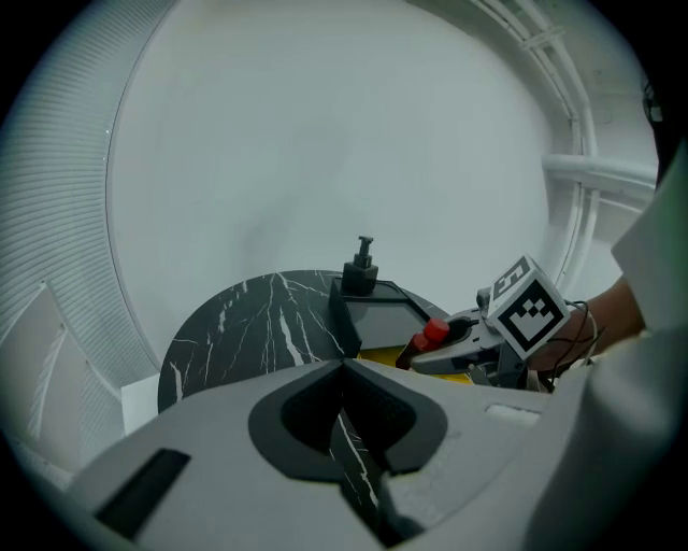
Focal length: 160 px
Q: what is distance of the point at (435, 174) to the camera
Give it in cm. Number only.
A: 70.5
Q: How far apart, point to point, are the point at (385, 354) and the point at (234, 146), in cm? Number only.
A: 86.8
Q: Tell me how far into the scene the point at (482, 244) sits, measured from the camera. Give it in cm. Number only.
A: 92.4
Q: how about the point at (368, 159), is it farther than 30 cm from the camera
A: Yep.
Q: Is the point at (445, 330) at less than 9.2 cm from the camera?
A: Nope.
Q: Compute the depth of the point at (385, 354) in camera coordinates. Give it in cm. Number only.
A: 27.4
